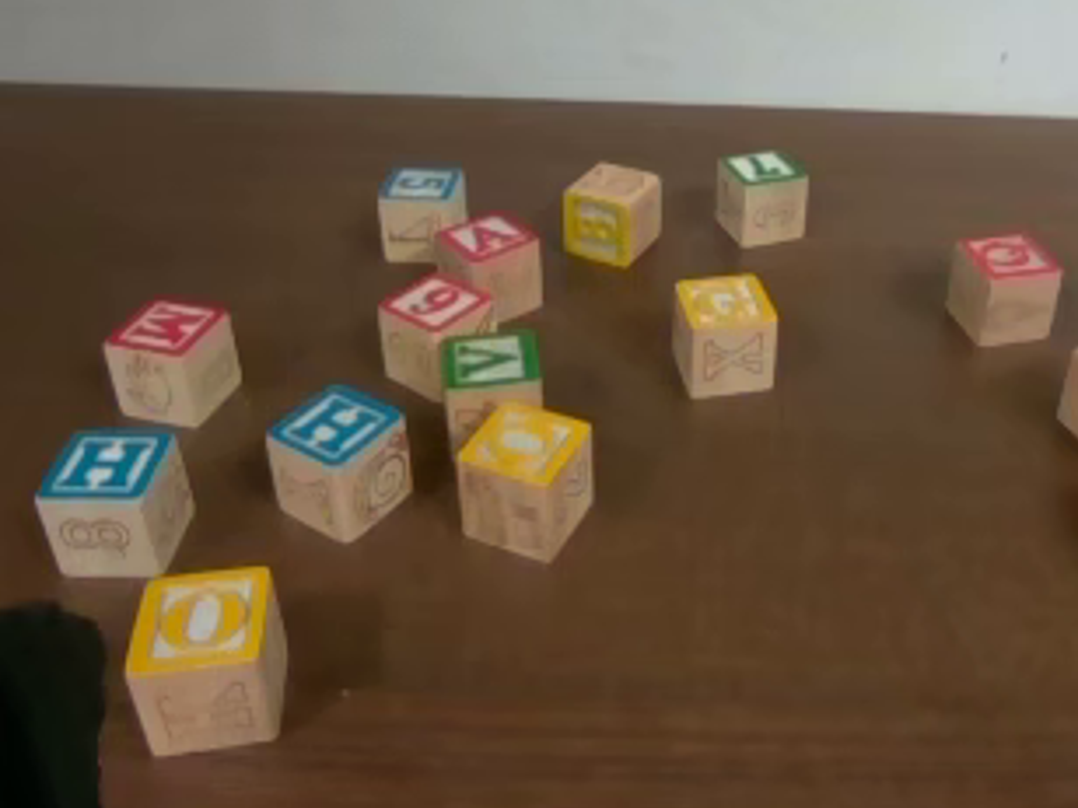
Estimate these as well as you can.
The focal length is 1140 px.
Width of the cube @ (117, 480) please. 1.7 inches.
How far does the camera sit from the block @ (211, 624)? 10.7 inches.
